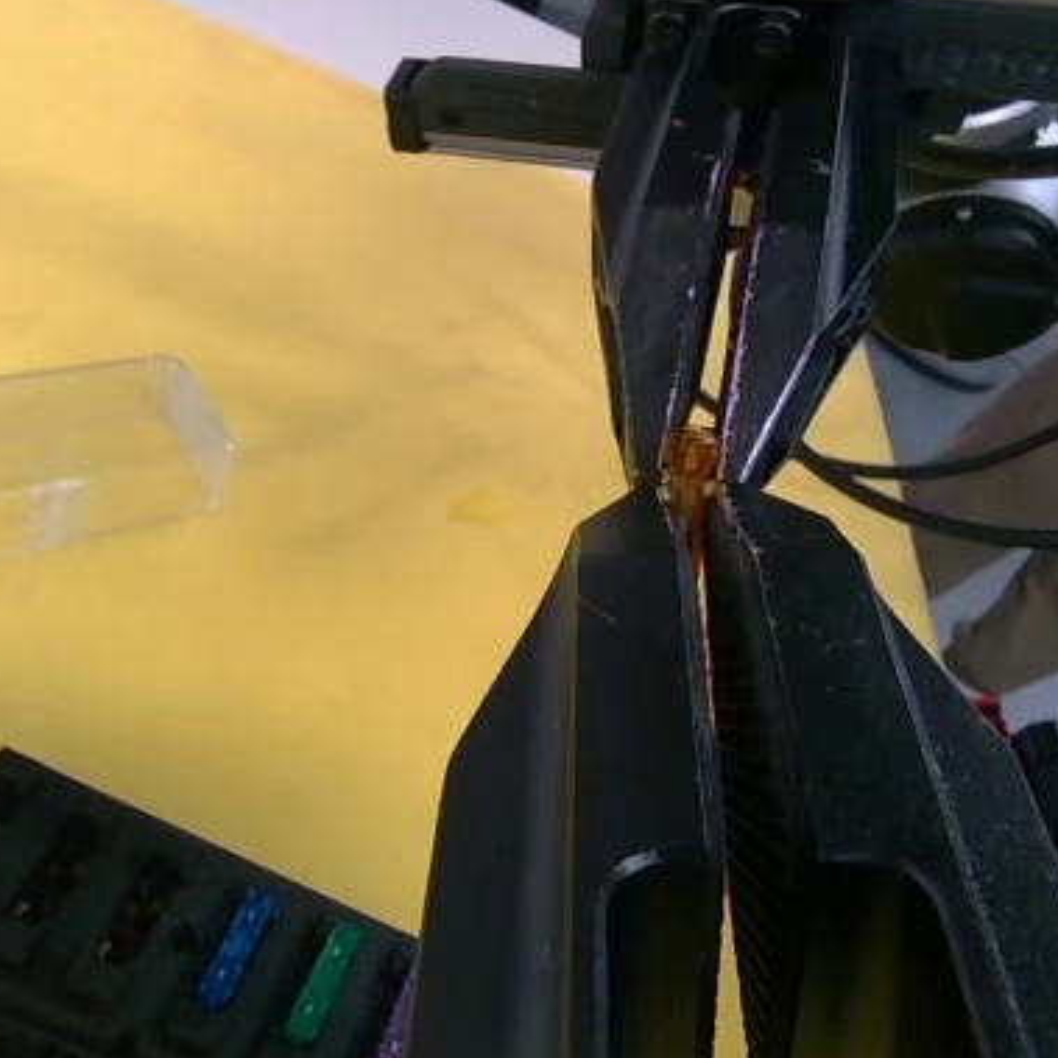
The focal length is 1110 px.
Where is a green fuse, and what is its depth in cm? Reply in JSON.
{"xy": [325, 984], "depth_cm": 18.2}
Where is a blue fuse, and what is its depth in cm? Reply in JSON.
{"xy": [235, 950], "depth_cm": 18.1}
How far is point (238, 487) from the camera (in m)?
0.287
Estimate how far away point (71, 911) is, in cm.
17.7
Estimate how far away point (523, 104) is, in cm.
16.9
